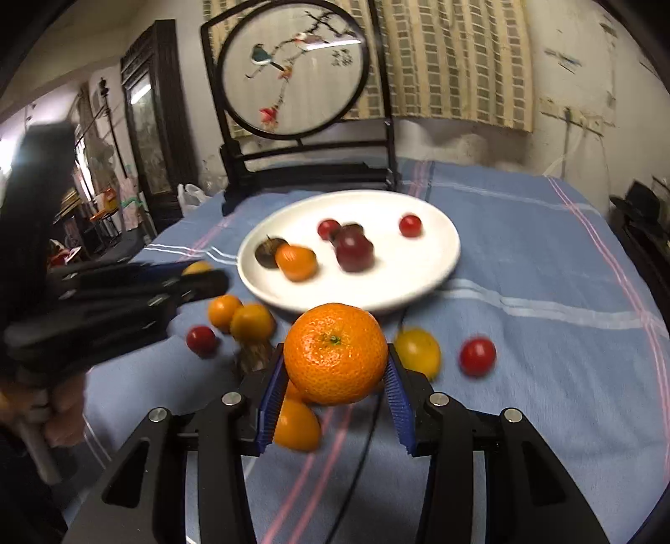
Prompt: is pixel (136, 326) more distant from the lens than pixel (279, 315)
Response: nope

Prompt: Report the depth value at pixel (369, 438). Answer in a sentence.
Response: It's about 15.3 centimeters away.

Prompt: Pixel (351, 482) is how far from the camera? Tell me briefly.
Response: Close to 13.0 centimeters.

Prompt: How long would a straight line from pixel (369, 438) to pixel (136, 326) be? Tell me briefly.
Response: Estimated: 15.4 centimeters.

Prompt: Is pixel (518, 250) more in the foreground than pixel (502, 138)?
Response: yep

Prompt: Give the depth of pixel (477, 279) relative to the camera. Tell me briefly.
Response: Looks like 24.7 centimeters.

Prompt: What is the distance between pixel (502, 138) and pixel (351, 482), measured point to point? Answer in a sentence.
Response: It's about 117.3 centimeters.

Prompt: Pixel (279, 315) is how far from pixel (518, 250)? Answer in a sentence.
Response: It's about 30.9 centimeters.

